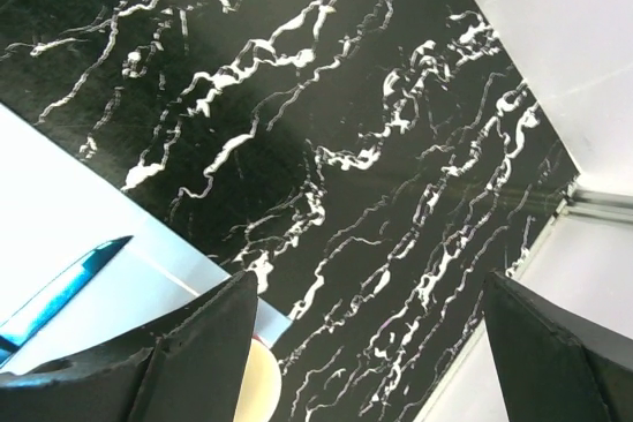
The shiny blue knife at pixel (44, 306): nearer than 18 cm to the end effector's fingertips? no
